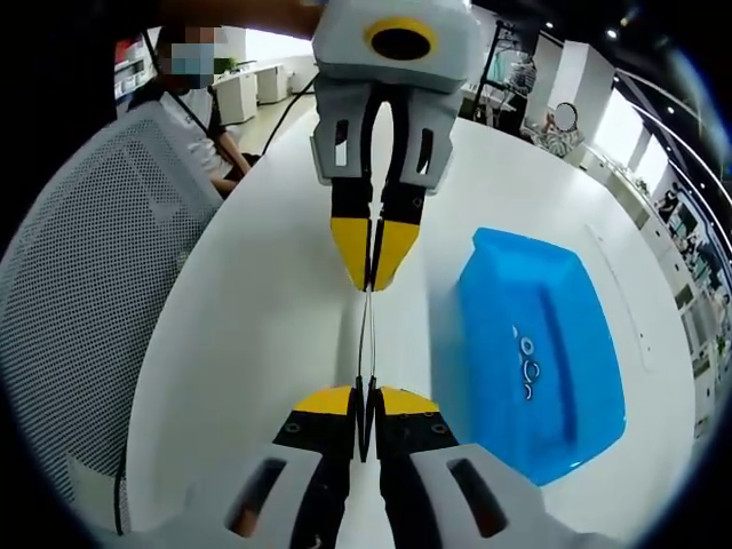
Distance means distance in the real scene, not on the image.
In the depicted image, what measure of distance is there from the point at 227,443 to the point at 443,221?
0.877 feet

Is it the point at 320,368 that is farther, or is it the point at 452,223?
the point at 452,223

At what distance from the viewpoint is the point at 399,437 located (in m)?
0.07

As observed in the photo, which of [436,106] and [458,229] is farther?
[458,229]

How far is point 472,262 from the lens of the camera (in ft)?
0.53

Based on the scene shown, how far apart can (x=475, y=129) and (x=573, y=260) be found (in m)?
0.53

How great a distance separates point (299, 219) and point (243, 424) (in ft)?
0.59

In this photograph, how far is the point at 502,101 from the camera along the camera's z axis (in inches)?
54.66

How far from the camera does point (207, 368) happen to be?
129 mm

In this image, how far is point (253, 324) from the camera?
0.504 ft

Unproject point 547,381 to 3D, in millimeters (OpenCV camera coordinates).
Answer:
(144, 81, 140)

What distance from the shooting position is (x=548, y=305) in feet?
0.60

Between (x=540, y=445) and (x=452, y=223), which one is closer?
(x=540, y=445)

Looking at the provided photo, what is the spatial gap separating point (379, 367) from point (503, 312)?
0.08 metres

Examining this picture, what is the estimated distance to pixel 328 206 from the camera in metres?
0.23

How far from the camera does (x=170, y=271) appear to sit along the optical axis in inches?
7.23

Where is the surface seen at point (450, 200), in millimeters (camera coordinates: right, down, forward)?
(99, -94, 267)
